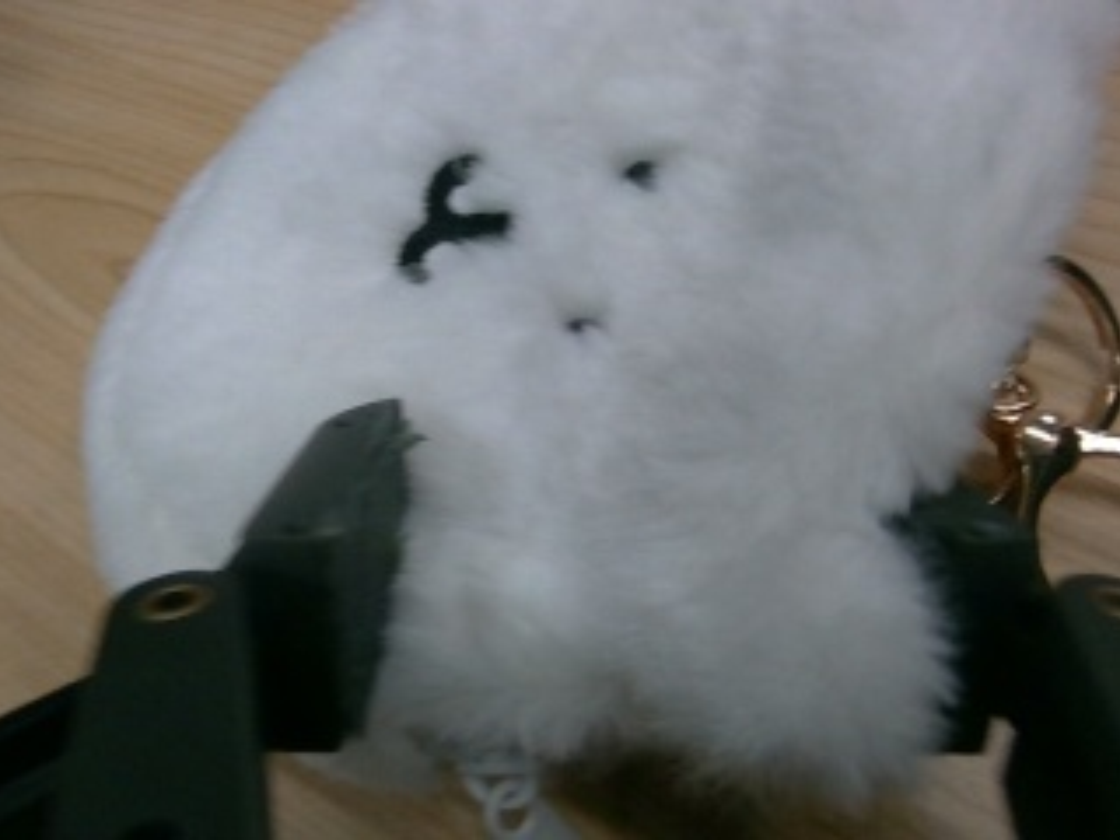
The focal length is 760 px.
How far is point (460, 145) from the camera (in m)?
0.132
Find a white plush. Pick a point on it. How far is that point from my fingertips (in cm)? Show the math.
Where the fingertips would meet: at (597, 463), depth ≈ 11.2 cm
White plush: at (733, 596), depth ≈ 7.9 cm
Forward = object depth − fingertip depth = 7.9 − 11.2 = -3.3 cm
Right of the fingertips ≈ 1.2 cm
Down from the fingertips ≈ 1.2 cm
Distance = √(forward² + right² + down²) = √((-3.3)² + 1.2² + 1.2²) = 3.7 cm
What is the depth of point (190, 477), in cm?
9.9
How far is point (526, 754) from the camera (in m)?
0.082
